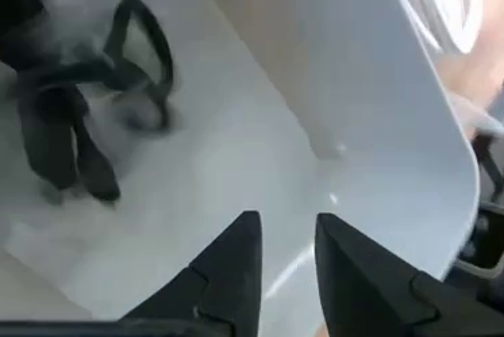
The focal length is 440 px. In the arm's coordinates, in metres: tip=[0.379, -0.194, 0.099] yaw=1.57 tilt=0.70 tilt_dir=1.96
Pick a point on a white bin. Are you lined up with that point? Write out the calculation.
White bin: at (379, 88)
Going straight down, the gripper lands at: (145, 190)
Gap right in the image ≈ 0.066 m
Gap up in the image ≈ 0.039 m
Image right, in the arm's axes = (cos(yaw), sin(yaw)) = (cos(1.57), sin(1.57)) = (0.001, 1.000)
Image up, in the arm's axes = (-sin(yaw), cos(yaw)) = (-1.000, 0.001)
Move = gap right × image right + gap up × image up = 0.066 × (0.001, 1.000) + 0.039 × (-1.000, 0.001) = (-0.039, 0.066) m
Target = tip + move = (0.379, -0.194) + (-0.039, 0.066) = (0.340, -0.128) m
Length of the move = √((-0.039)² + 0.066²) = 0.077 m
Lined up (within 0.02 m)? 0.077 ≥ 0.02, so no
